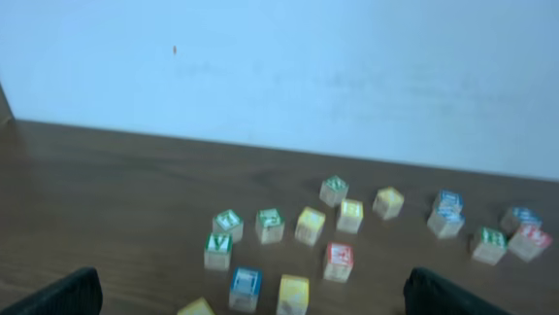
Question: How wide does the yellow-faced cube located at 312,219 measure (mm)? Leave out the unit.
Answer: 31

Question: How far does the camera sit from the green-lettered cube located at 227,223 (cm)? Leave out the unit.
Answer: 40.7

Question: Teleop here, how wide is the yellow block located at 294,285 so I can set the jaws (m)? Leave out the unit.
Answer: 0.031

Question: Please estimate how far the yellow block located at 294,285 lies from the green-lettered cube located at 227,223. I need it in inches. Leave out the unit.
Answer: 4.6

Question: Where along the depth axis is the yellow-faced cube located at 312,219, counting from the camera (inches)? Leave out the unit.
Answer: 16.6

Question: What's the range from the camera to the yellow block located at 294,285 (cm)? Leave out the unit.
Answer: 33.9

